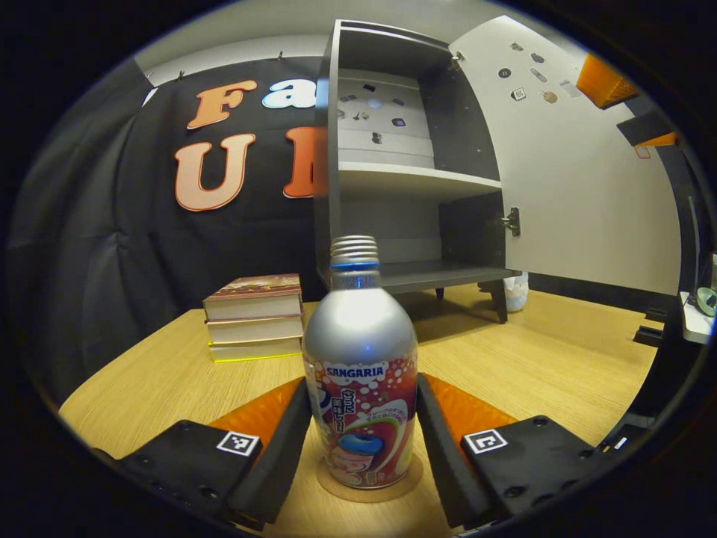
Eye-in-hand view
Input: How far from the camera would you say the surface at 173,256 is?
Output: 0.65 meters
Input: dist the surface at 363,240 to the surface at 456,221?
Output: 0.52 meters
Input: Judge whether the table located at 541,359 lies more than 0.1 meters away from the camera.
Output: yes
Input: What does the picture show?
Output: A silver Sangaria bottle stands between gripper fingers on a light wooden surface, with stacked books, an open cabinet and a black cloth with colorful letters behind it.
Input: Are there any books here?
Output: Yes, there is a stack of books on the left.
Input: Find the distance between the surface at 368,319 and the table located at 541,359.
Output: 0.36 meters
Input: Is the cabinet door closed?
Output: No, the cabinet door is open.
